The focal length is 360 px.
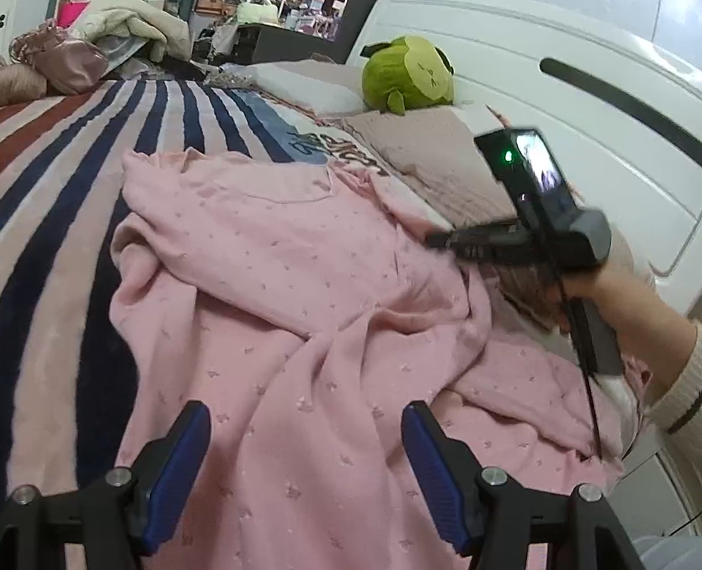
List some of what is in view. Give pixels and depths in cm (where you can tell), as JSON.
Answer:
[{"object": "pink dotted garment", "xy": [309, 329]}, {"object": "green plush toy", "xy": [410, 75], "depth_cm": 72.8}, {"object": "white headboard", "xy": [568, 98], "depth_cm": 67.9}, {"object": "striped blanket", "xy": [19, 271], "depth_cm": 16.4}]

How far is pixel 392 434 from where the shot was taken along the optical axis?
145 mm

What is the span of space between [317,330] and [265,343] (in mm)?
30

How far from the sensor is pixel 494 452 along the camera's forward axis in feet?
0.58

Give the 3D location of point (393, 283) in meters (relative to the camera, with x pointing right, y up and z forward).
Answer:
(0.033, 0.001, 0.267)

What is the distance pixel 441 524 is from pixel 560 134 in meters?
0.92

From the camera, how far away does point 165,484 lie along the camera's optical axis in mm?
66

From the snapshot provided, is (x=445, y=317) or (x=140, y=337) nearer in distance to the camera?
(x=140, y=337)

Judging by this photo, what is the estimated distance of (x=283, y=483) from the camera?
0.11m

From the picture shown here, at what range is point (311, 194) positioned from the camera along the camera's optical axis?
0.40 meters

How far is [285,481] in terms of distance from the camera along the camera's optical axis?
0.11 metres

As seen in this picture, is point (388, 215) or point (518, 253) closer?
point (518, 253)

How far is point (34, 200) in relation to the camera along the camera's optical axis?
234 mm

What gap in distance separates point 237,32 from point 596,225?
182.6 cm

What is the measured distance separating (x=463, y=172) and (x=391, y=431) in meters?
0.45

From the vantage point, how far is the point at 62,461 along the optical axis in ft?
0.32

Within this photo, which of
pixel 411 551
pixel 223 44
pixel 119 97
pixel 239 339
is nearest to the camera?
pixel 411 551

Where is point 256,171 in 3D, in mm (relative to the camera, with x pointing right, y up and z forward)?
(-114, 143, 412)
